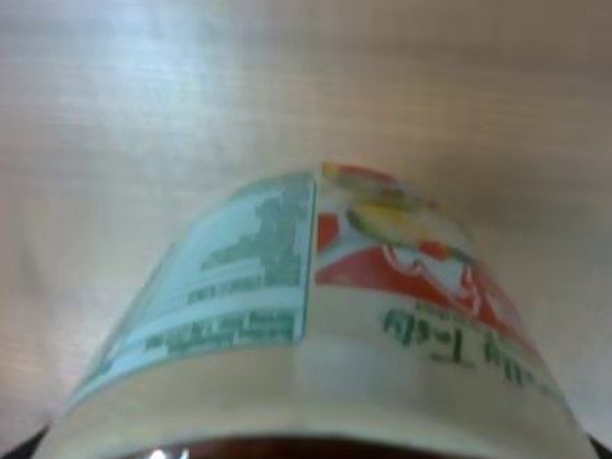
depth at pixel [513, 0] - 11.7cm
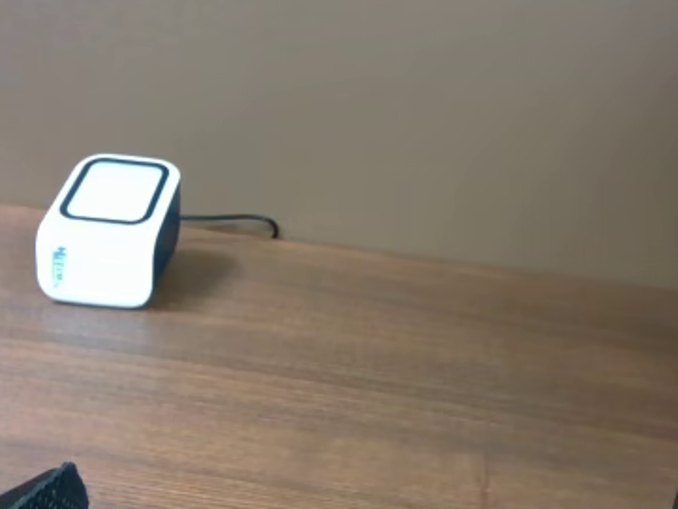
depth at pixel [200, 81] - 59.1cm
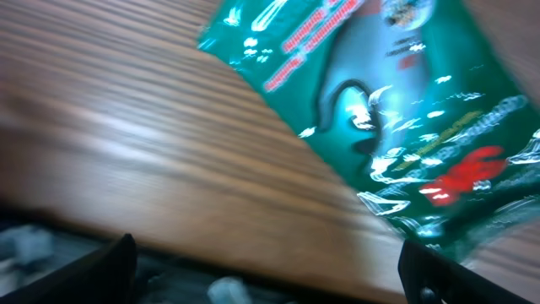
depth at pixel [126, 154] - 24.6cm
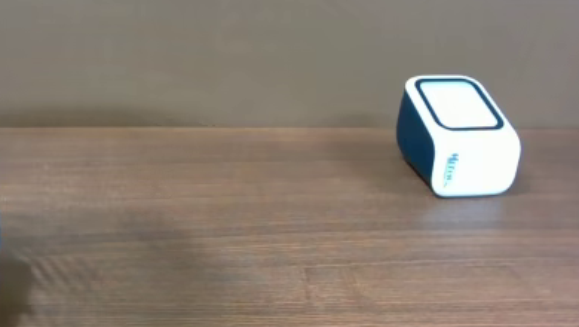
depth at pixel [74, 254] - 37.3cm
